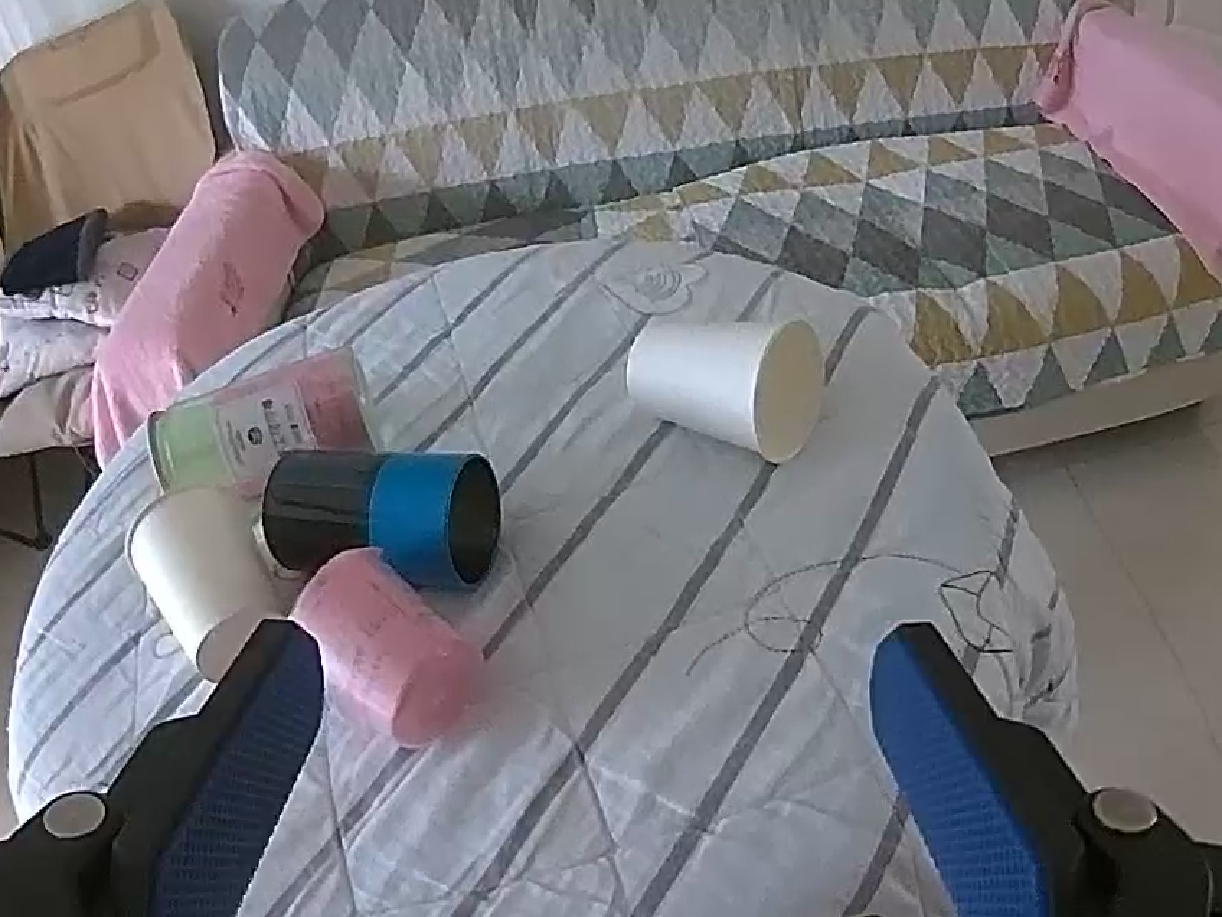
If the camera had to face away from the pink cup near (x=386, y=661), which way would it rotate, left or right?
right
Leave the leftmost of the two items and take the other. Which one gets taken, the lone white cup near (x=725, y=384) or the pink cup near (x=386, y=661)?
the lone white cup
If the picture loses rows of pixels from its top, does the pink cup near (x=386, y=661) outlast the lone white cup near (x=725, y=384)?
yes
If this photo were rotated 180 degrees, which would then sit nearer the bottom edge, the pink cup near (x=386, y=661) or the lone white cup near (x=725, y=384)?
the lone white cup
